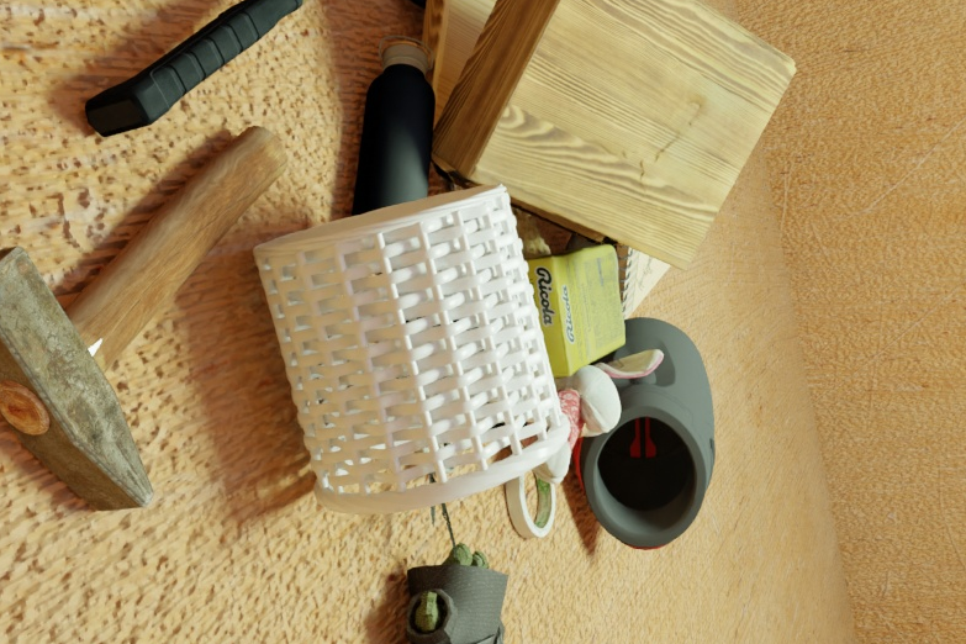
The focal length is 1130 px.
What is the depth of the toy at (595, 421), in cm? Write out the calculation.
Edges: (661, 350), (536, 476)
Actual span ≈ 18.6 cm
Apparent span = sqrt((661 - 536)^2 + (476 - 350)^2) = 177 px
Distance = focal length * actual span / apparent span = 1130 * 18.6 / 177 = 118.7 cm
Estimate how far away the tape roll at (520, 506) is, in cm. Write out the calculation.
Edges: (524, 477), (524, 538)
Actual span ≈ 6.4 cm
Apparent span = 538 - 477 = 61 px
Distance = focal length * actual span / apparent span = 1130 * 6.4 / 61 = 118.6 cm
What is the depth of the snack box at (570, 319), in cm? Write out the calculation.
Edges: (545, 256), (570, 376)
Actual span ≈ 12.8 cm
Apparent span = sqrt((570 - 545)^2 + (376 - 256)^2) = 123 px
Distance = focal length * actual span / apparent span = 1130 * 12.8 / 123 = 117.6 cm
